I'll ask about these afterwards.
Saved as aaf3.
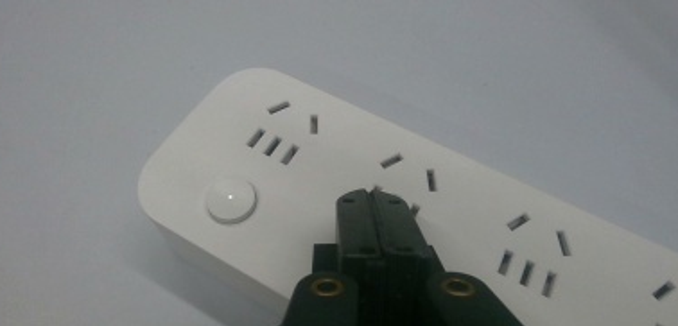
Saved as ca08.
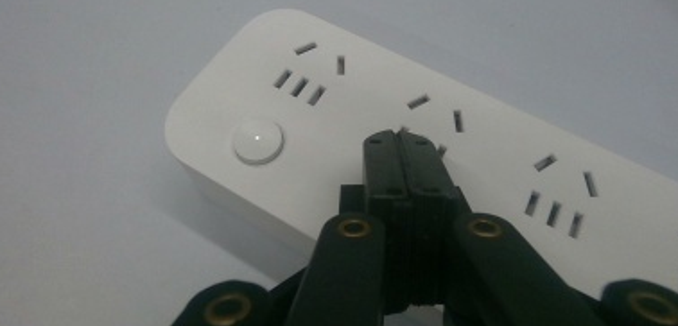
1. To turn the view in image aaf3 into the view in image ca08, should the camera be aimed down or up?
down
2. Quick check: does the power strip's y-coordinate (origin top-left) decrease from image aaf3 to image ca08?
yes
